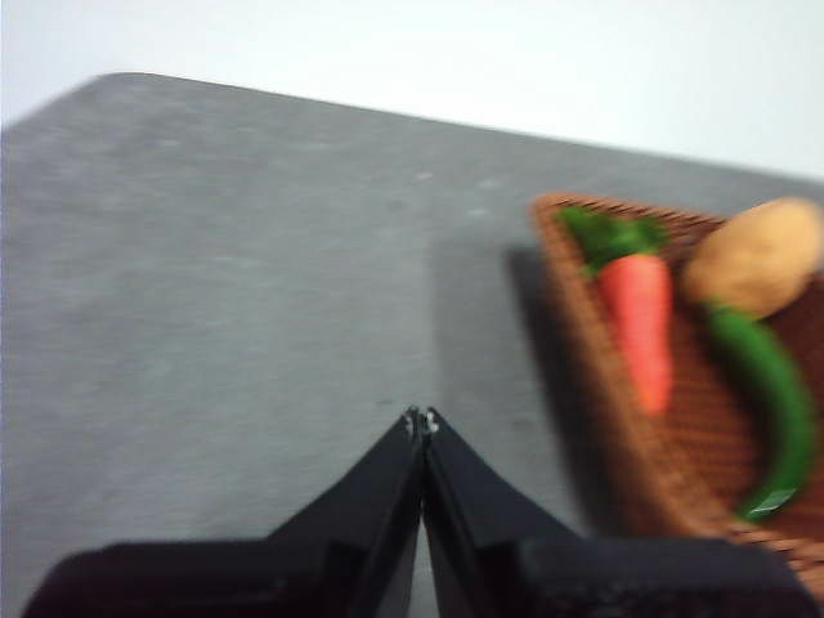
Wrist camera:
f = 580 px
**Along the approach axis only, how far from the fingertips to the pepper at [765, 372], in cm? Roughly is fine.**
18 cm

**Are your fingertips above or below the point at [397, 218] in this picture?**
below

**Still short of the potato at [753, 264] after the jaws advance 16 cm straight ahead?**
yes

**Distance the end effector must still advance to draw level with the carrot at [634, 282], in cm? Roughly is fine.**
24 cm

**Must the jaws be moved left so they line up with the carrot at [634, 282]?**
no

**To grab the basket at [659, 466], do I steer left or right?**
right

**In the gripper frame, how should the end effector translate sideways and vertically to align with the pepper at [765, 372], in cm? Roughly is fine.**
right: 18 cm; down: 7 cm

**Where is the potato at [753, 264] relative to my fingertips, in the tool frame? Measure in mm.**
right: 208 mm; down: 32 mm; forward: 252 mm

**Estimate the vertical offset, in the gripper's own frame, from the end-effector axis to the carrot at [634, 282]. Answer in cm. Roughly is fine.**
down: 4 cm

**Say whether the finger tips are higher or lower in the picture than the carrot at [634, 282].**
lower

